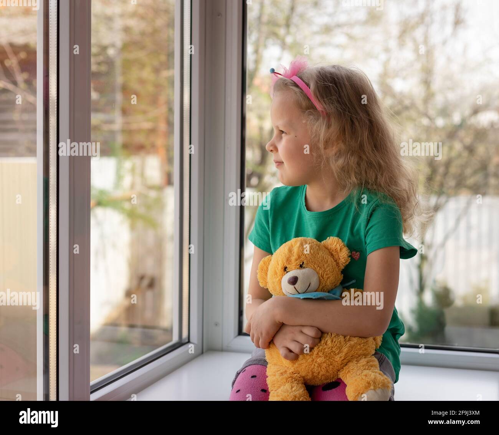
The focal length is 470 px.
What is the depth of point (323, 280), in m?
0.899
